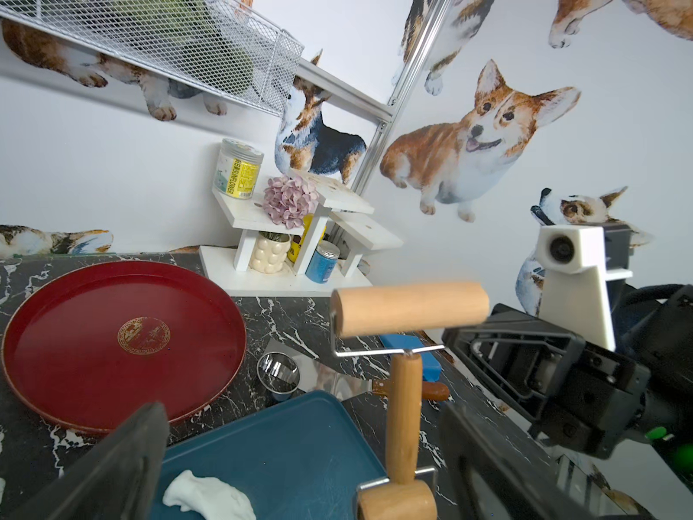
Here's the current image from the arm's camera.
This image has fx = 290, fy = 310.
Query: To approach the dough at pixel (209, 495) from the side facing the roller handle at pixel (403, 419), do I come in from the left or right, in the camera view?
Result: Right.
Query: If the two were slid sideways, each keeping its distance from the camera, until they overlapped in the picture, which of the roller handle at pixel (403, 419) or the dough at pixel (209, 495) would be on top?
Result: The roller handle.
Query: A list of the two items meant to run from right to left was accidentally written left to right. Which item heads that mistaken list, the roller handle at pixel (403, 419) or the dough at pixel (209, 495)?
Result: The dough.
